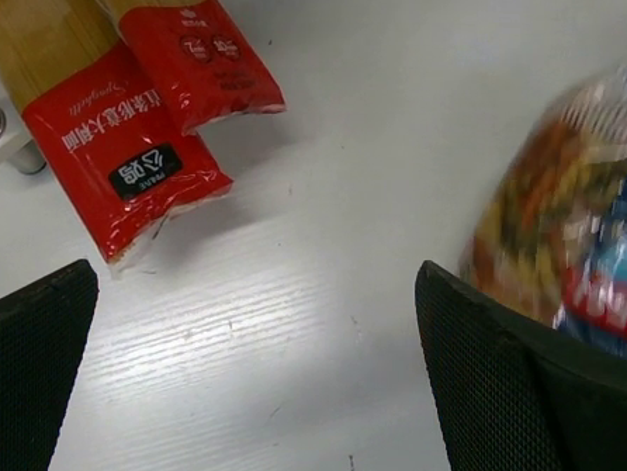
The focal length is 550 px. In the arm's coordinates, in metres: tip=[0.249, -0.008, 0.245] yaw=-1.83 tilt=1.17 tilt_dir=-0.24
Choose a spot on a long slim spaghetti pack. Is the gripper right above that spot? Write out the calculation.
Long slim spaghetti pack: at (207, 72)
Going straight down, the gripper lands at: (278, 331)
Offset right in the image ≈ -0.037 m
Offset up in the image ≈ 0.131 m
Image right, in the arm's axes = (cos(yaw), sin(yaw)) = (cos(-1.83), sin(-1.83)) = (-0.256, -0.967)
Image up, in the arm's axes = (-sin(yaw), cos(yaw)) = (0.967, -0.256)
Move = offset right × image right + offset up × image up = -0.037 × (-0.256, -0.967) + 0.131 × (0.967, -0.256) = (0.136, 0.002) m
Target = tip + move = (0.249, -0.008) + (0.136, 0.002) = (0.385, -0.006) m
Distance to move = √(0.136² + 0.002²) = 0.136 m
Lined up (within 0.02 m)? 0.136 ≥ 0.02, so no
